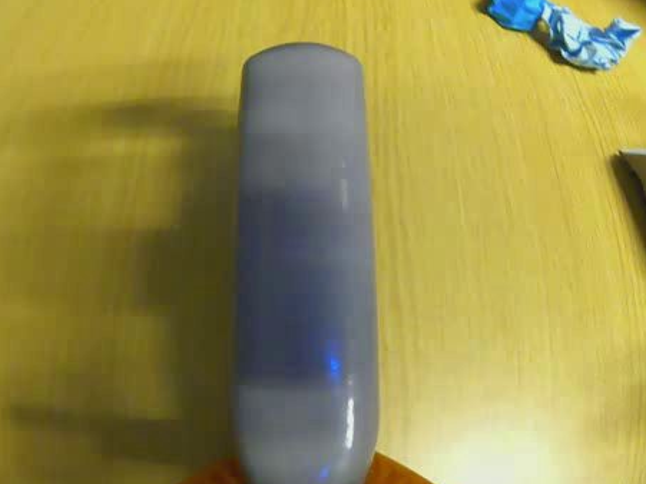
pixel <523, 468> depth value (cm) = 15.4
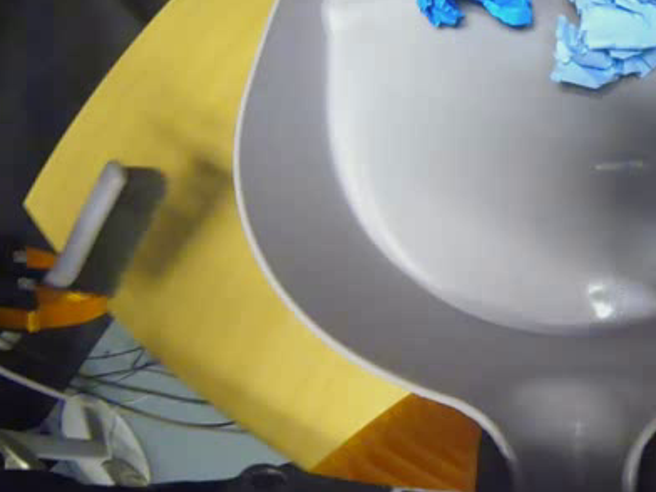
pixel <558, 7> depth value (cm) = 13.6
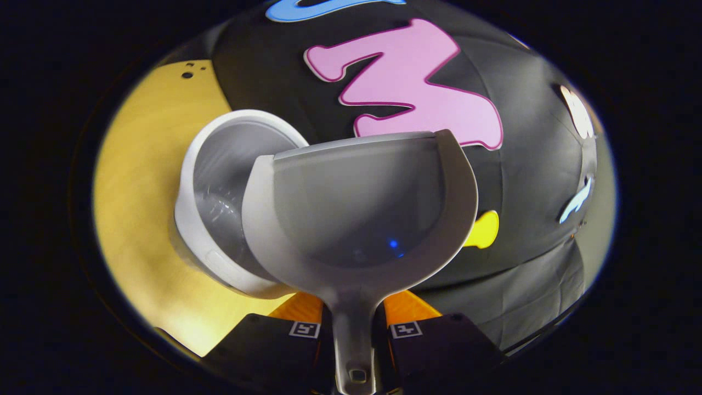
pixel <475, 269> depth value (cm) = 48.5
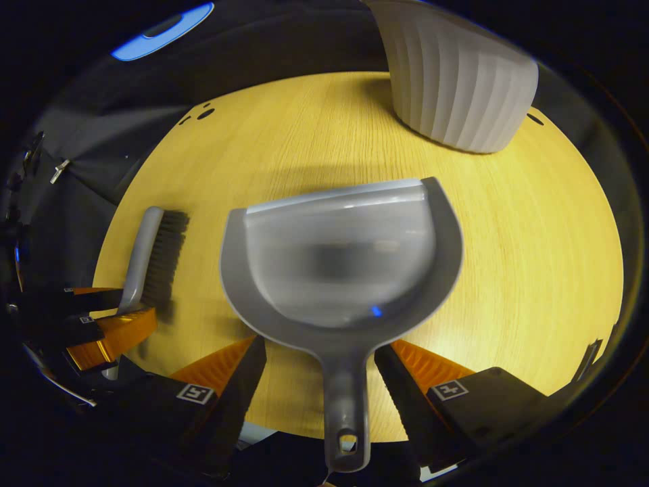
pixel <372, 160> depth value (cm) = 23.5
